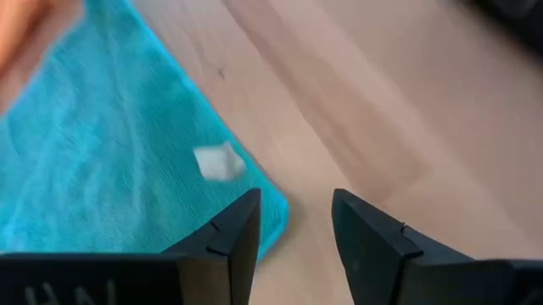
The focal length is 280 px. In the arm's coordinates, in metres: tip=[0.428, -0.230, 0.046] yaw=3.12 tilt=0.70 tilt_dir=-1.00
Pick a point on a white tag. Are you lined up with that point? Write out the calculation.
White tag: at (219, 161)
Spot straight below the gripper: (328, 206)
Gap right in the image ~ -0.072 m
Gap up in the image ~ 0.030 m
Image right, in the arm's axes = (cos(yaw), sin(yaw)) = (cos(3.12), sin(3.12)) = (-1.000, 0.022)
Image up, in the arm's axes = (-sin(yaw), cos(yaw)) = (-0.022, -1.000)
Move = gap right * image right + gap up * image up = -0.072 * (-1.000, 0.022) + 0.030 * (-0.022, -1.000) = (0.071, -0.032) m
Goal = tip + move = (0.428, -0.230) + (0.071, -0.032) = (0.499, -0.262) m
Distance to move = sqrt(0.071**2 + (-0.032)**2) = 0.078 m
Lined up (within 0.02 m)? 0.078 >= 0.02, so no
